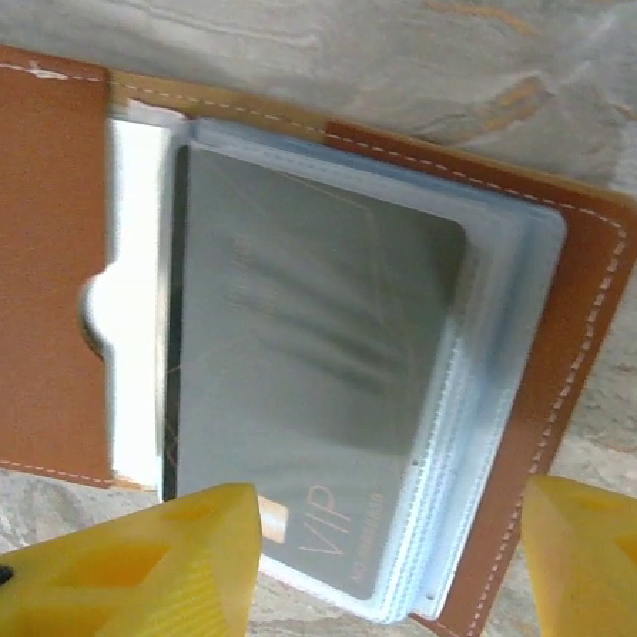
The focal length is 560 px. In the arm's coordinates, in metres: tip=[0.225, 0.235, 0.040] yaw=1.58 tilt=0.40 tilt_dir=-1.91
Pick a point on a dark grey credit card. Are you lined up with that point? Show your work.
Dark grey credit card: pixel (315, 288)
Where the gripper would land: (414, 467)
Error right in the image ≈ -0.018 m
Error up in the image ≈ 0.033 m
Image right, in the arm's axes = (cos(yaw), sin(yaw)) = (cos(1.58), sin(1.58)) = (-0.009, 1.000)
Image up, in the arm's axes = (-sin(yaw), cos(yaw)) = (-1.000, -0.009)
Move = error right × image right + error up × image up = -0.018 × (-0.009, 1.000) + 0.033 × (-1.000, -0.009) = (-0.033, -0.018) m
Target = tip + move = (0.225, 0.235) + (-0.033, -0.018) = (0.192, 0.217) m
Distance to move = √((-0.033)² + (-0.018)²) = 0.038 m
Lined up (within 0.02 m)? 0.038 ≥ 0.02, so no
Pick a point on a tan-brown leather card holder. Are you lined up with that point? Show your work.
Tan-brown leather card holder: pixel (17, 401)
Where the gripper would land: (414, 467)
Error right in the image ≈ -0.108 m
Error up in the image ≈ -0.006 m, after correcting for the viewing angle (in raw pixels, the point is above the landing spot)
Image right, in the arm's axes = (cos(yaw), sin(yaw)) = (cos(1.58), sin(1.58)) = (-0.009, 1.000)
Image up, in the arm's axes = (-sin(yaw), cos(yaw)) = (-1.000, -0.009)
Move = error right × image right + error up × image up = -0.108 × (-0.009, 1.000) + (-0.006) × (-1.000, -0.009) = (0.007, -0.108) m
Target = tip + move = (0.225, 0.235) + (0.007, -0.108) = (0.232, 0.127) m
Distance to move = √(0.007² + (-0.108)²) = 0.108 m
Lined up (within 0.02 m)? 0.108 ≥ 0.02, so no
